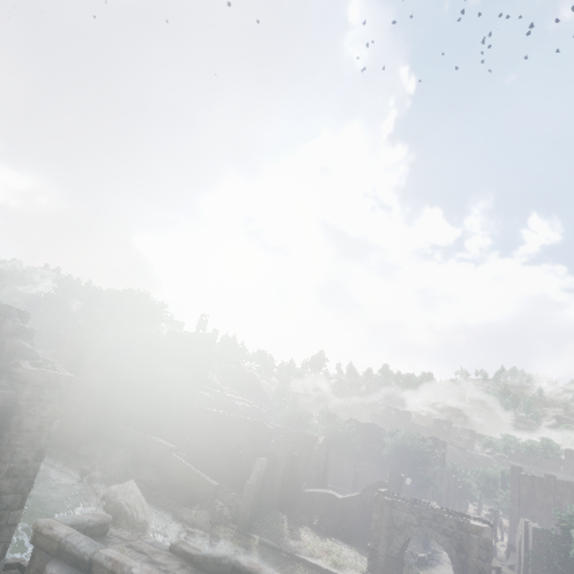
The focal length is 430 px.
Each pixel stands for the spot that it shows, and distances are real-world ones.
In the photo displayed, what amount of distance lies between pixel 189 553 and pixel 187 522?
30.9m

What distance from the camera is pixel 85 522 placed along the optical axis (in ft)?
25.6

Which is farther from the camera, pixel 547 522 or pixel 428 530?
pixel 547 522

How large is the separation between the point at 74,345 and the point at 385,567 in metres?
35.6

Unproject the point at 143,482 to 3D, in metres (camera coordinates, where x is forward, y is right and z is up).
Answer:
(40.00, -13.54, -18.18)

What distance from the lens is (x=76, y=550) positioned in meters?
6.72

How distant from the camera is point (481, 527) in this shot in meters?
31.1

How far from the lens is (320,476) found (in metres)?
54.4

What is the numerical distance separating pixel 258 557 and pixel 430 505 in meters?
13.1

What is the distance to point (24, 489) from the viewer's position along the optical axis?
1033cm

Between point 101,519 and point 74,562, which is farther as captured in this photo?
point 101,519

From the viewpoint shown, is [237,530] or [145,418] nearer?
[237,530]

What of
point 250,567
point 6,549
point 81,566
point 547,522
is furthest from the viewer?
point 547,522

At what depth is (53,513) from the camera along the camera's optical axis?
32399mm

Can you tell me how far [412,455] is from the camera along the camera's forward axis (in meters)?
72.7

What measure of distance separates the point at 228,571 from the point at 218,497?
37683 mm

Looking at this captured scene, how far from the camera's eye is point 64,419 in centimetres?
4359

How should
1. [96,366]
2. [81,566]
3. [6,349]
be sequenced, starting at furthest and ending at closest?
[96,366] > [6,349] > [81,566]

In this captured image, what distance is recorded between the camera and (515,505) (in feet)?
249

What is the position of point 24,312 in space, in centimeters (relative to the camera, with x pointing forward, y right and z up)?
(1244, -802, -80)

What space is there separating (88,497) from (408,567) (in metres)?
26.6

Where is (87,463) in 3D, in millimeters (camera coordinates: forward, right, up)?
(40947, -19533, -17112)

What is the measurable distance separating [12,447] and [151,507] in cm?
3110
